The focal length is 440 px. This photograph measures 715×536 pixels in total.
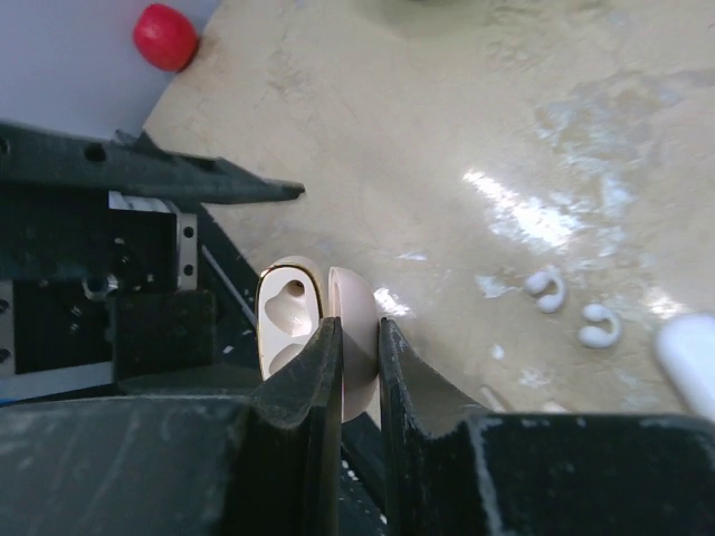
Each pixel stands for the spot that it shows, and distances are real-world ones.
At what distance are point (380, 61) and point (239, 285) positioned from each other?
26.2cm

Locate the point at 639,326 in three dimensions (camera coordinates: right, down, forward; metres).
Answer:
(0.168, 0.032, 0.268)

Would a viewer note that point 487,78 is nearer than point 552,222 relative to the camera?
No

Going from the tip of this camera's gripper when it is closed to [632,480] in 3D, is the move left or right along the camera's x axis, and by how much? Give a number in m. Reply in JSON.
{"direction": "right", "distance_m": 0.020}

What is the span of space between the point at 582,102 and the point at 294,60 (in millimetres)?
314

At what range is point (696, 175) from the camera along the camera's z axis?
26.8cm

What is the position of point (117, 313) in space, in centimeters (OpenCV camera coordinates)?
(-11.2, 1.7, 19.7)

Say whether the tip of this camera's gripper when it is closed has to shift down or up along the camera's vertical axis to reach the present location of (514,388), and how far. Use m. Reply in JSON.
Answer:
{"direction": "down", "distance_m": 0.059}

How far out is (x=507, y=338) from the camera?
307mm

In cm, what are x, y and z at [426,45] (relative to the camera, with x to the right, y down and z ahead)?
(5.4, -20.8, 39.6)

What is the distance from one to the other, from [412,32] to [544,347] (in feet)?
1.007

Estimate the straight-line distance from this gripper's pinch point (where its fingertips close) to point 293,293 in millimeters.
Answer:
26

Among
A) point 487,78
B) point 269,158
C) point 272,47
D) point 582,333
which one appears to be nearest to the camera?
point 582,333

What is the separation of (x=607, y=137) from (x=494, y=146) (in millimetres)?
78

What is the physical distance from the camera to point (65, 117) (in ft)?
1.967

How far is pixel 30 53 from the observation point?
0.536 meters

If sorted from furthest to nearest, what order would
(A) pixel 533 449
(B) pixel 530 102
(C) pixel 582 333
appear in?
(B) pixel 530 102
(C) pixel 582 333
(A) pixel 533 449

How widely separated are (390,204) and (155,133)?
0.414 meters

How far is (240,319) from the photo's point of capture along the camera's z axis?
441 mm

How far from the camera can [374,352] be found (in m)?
0.141

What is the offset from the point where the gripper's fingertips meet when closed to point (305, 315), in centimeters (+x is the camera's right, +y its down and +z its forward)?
(-1.9, -0.4, 0.2)

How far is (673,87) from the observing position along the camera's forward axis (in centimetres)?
28.5

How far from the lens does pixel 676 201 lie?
0.888 feet

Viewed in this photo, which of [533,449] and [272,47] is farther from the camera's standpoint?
[272,47]

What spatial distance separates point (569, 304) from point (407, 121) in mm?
210

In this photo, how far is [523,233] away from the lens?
1.038 feet
